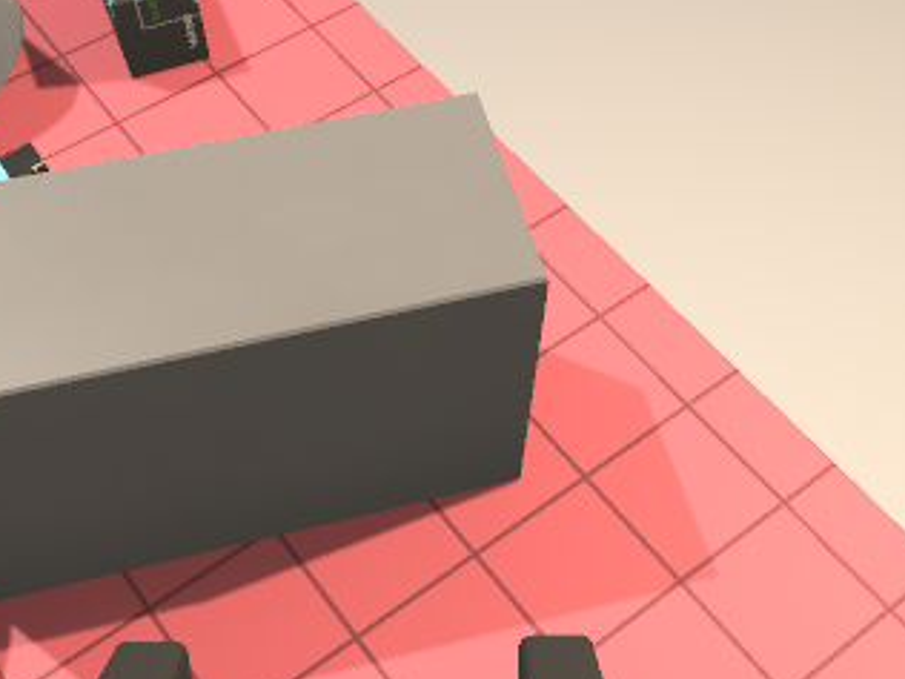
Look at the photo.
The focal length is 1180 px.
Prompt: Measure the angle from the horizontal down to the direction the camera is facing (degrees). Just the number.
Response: 56

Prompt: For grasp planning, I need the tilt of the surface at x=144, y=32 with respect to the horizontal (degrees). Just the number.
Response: 90

